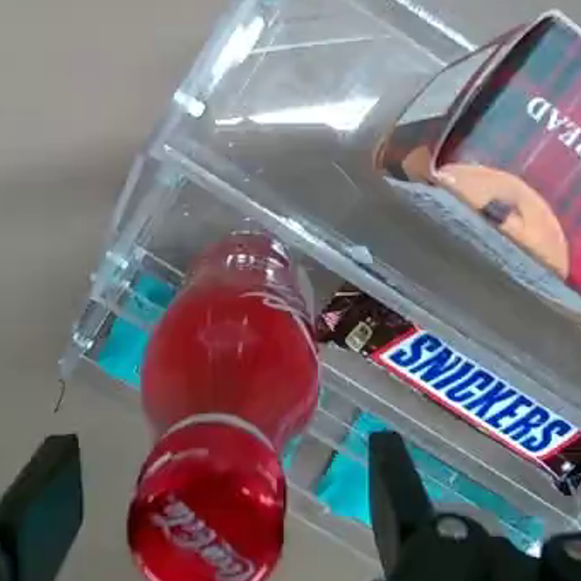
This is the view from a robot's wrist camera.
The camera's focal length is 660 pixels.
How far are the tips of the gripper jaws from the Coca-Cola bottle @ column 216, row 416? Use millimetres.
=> 33
